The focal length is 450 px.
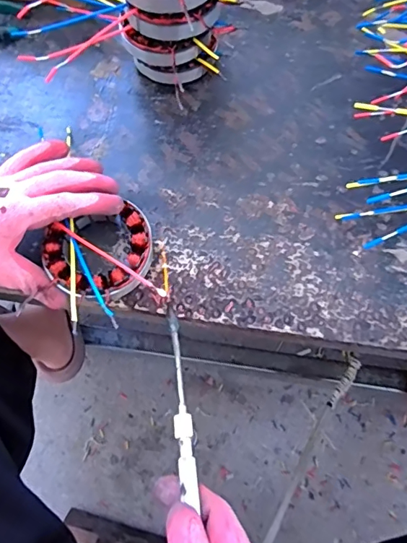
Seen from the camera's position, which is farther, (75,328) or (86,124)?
(75,328)

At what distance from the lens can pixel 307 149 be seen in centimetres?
42.1

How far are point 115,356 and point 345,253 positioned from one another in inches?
24.84

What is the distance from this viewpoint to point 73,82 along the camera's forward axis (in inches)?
17.39

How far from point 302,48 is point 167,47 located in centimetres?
16.0

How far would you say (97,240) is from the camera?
0.397 m

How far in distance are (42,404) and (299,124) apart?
730 millimetres

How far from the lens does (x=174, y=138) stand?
425 mm

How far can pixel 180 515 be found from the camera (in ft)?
0.948

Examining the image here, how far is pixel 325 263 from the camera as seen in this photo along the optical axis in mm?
387

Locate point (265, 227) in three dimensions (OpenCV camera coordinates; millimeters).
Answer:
(54, -40, 397)

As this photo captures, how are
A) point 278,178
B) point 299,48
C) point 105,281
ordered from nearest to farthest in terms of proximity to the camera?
point 105,281
point 278,178
point 299,48

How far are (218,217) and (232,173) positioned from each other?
0.047 m

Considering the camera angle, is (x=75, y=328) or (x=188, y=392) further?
(x=188, y=392)

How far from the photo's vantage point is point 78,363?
0.742 metres

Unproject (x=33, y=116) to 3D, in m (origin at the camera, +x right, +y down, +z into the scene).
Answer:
(-0.170, -0.155, 0.430)

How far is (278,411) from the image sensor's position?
88.6 cm

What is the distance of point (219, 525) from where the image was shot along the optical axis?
29.6 cm

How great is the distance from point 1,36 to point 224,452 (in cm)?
74.8

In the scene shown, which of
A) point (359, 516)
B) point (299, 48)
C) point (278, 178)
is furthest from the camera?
point (359, 516)

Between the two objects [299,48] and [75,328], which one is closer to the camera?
[299,48]

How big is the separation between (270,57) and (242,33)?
44 millimetres

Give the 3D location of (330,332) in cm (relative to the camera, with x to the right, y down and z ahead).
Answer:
(9.9, 4.5, 37.1)
